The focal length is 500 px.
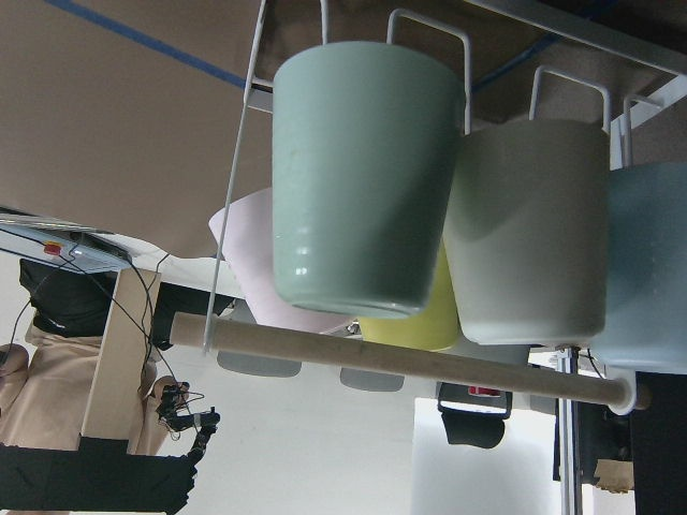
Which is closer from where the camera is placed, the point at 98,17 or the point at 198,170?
the point at 98,17

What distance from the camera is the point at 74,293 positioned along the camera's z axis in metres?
1.38

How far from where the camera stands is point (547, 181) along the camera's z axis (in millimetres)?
192

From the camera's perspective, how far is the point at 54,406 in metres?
1.49

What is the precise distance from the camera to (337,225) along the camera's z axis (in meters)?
0.16

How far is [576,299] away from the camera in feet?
0.62

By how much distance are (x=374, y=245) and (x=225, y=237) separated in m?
0.14

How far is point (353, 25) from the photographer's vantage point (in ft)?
0.88

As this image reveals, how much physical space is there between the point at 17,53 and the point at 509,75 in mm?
308

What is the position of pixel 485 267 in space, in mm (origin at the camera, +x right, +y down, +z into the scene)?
(57, 3, 200)

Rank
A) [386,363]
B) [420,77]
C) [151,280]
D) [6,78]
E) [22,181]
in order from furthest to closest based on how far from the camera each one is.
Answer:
[151,280], [22,181], [6,78], [386,363], [420,77]

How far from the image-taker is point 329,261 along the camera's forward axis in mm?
161

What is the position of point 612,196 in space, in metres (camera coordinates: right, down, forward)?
(0.120, -0.029, 0.224)

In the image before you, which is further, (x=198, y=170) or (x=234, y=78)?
(x=198, y=170)

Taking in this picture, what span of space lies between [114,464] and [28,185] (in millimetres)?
838

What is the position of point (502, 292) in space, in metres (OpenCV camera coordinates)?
(0.062, 0.012, 0.195)

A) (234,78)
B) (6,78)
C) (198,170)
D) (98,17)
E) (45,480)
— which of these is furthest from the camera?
(45,480)

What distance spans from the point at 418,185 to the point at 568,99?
193 millimetres

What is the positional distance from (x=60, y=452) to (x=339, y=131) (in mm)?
1205

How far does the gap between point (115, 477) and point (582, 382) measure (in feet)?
3.79

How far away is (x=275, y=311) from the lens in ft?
0.89

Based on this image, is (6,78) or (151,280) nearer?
(6,78)

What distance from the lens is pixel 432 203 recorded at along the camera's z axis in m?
0.17
